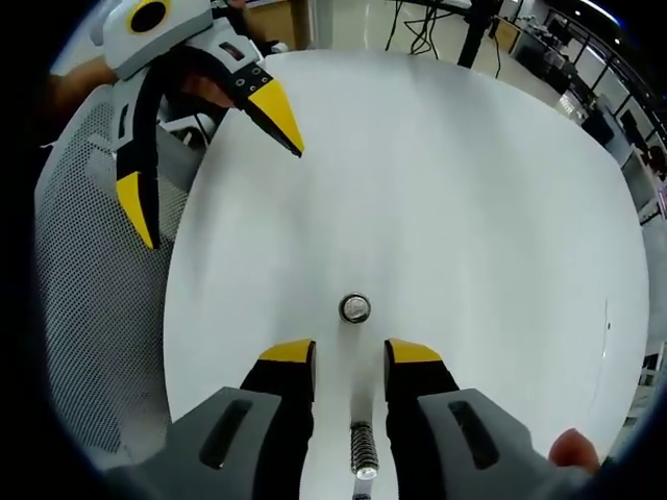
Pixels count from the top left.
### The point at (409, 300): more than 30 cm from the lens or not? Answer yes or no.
No.

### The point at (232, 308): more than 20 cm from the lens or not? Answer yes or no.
No.

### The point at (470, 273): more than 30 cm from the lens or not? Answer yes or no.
No.

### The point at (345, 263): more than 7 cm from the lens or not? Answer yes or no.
Yes.

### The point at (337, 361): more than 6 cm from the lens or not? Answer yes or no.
Yes.

